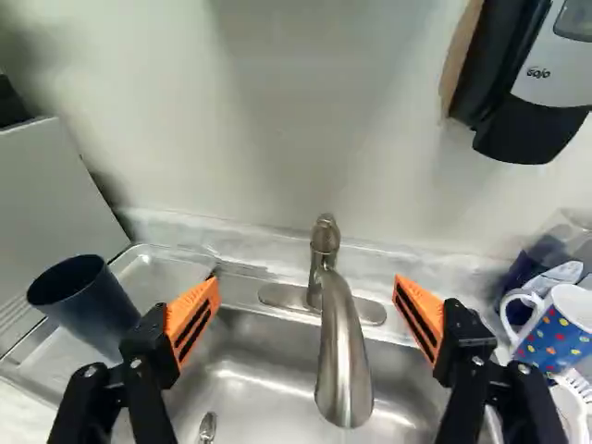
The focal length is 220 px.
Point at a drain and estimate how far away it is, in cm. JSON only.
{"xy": [210, 420], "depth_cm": 45.8}
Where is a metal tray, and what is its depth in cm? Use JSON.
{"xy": [153, 273], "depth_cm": 51.9}
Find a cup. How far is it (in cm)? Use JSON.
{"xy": [77, 279], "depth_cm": 32.3}
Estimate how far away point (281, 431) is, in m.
0.453
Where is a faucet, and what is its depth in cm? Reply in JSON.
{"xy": [344, 393], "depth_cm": 17.4}
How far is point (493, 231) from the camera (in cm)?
40.0
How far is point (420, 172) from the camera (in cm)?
36.5
